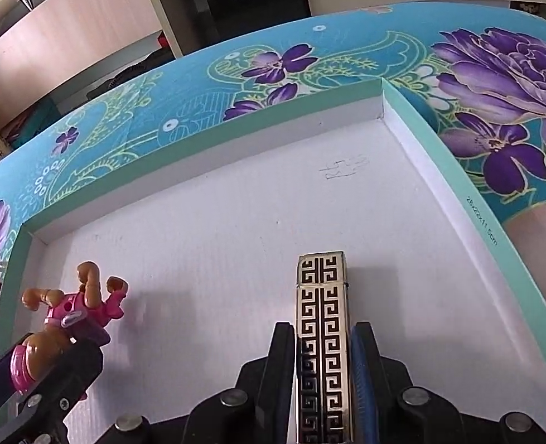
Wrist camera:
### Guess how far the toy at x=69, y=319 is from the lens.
13.6 centimeters

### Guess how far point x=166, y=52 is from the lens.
116.1 centimeters

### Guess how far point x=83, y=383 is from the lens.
11.9 centimeters

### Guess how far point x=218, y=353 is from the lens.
15.0 centimeters

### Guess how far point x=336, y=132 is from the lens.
21.6 centimeters

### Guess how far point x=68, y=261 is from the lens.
22.3 centimeters

